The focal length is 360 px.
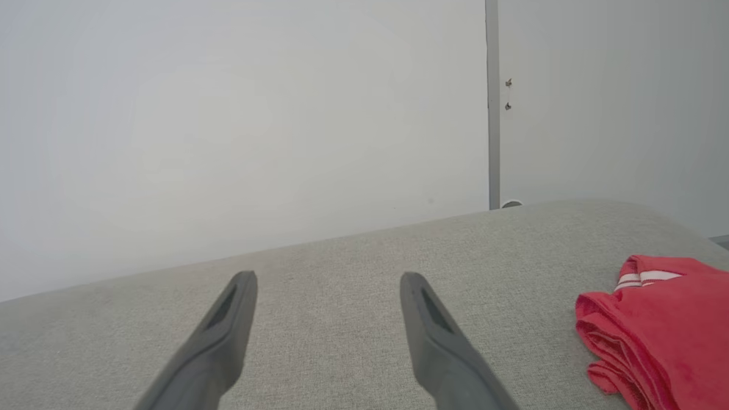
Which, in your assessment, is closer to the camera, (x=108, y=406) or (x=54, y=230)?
(x=108, y=406)

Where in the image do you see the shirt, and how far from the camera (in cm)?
(686, 344), 21.9 cm

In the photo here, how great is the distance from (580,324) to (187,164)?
57.6 cm

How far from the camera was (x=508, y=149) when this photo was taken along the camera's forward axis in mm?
664

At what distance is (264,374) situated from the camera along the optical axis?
10.75 inches

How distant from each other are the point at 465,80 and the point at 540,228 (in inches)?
11.09

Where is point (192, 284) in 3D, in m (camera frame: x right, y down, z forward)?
(-0.212, 0.099, 0.421)

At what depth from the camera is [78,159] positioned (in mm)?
555

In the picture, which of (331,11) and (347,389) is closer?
(347,389)

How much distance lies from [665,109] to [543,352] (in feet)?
2.042

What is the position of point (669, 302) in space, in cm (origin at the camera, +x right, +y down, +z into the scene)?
(19.9, 6.4, 24.9)

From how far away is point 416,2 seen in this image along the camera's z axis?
0.548 meters

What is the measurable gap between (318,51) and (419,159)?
0.243 metres

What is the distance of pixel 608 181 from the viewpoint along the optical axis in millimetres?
710

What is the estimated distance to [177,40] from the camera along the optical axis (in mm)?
520

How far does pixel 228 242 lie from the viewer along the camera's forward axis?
2.134 feet

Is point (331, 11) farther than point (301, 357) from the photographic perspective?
Yes

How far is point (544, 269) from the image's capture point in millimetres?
351
